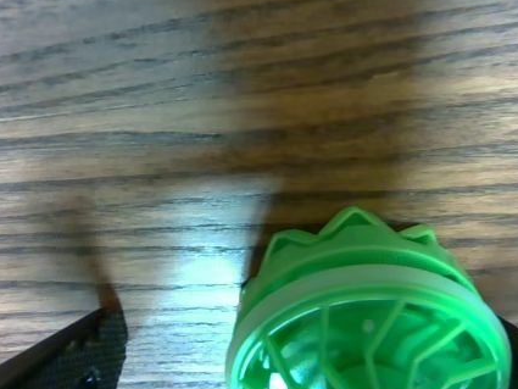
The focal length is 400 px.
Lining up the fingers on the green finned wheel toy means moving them 15 mm right and 18 mm up.
